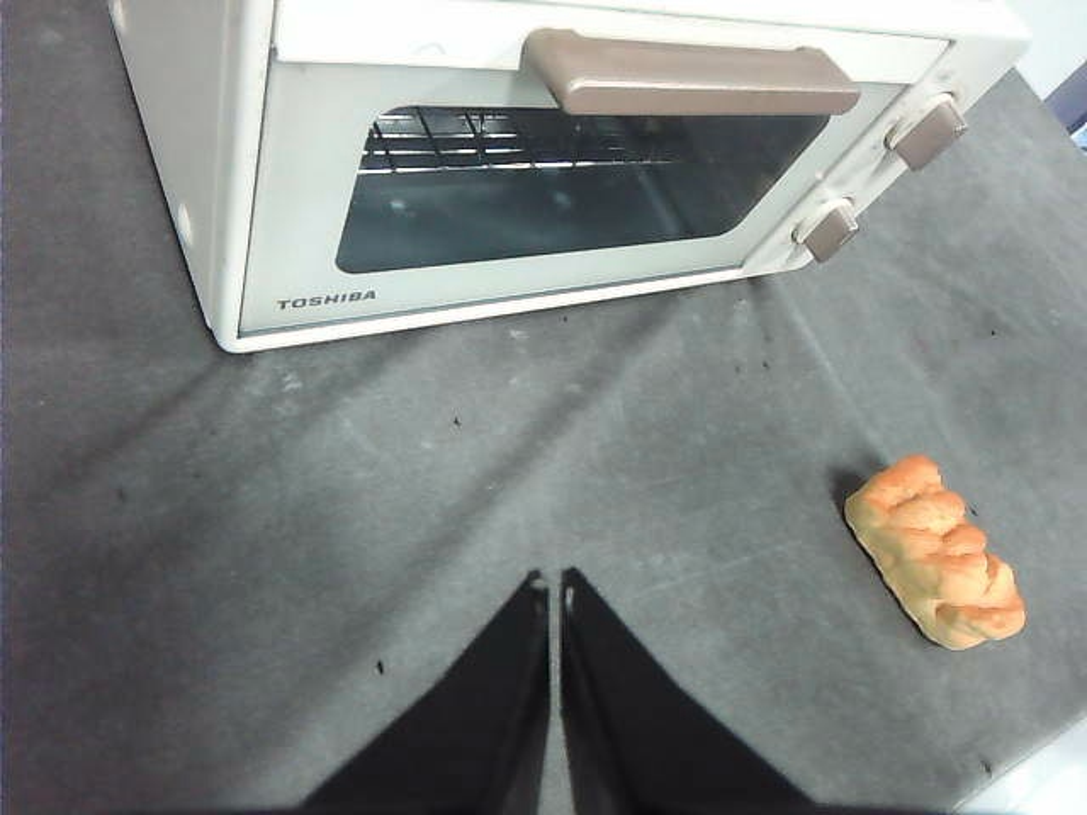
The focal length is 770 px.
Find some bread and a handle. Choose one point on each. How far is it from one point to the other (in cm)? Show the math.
Bread: pixel (957, 590), depth ≈ 39.6 cm
Handle: pixel (598, 77), depth ≈ 22.7 cm
Offset across the image ≈ 27.0 cm
Depth offset = 39.6 - 22.7 = 16.9 cm
Straight-line distance = √(offset across the image² + depth offset²) = √(27.0² + 16.9²) = 31.9 cm
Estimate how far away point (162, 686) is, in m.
0.275
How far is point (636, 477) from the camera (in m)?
0.404
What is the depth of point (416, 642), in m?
0.317
